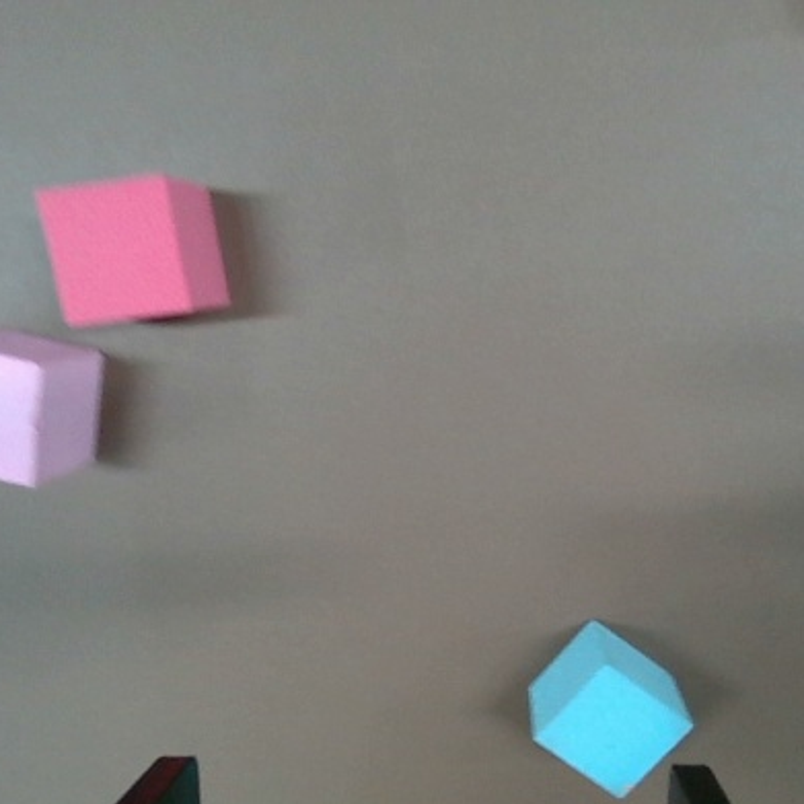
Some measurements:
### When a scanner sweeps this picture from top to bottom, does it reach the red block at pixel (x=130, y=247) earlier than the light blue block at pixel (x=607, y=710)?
yes

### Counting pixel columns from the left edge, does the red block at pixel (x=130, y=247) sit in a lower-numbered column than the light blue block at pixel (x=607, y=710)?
yes

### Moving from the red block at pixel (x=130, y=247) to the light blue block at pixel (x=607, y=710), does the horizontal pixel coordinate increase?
yes

